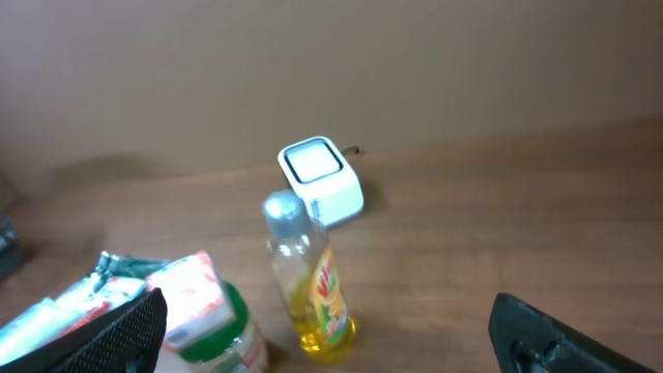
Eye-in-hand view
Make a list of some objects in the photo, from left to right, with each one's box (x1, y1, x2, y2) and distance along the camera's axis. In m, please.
- green and white container: [177, 282, 267, 373]; 0.275 m
- clear oil bottle: [263, 191, 356, 364]; 0.255 m

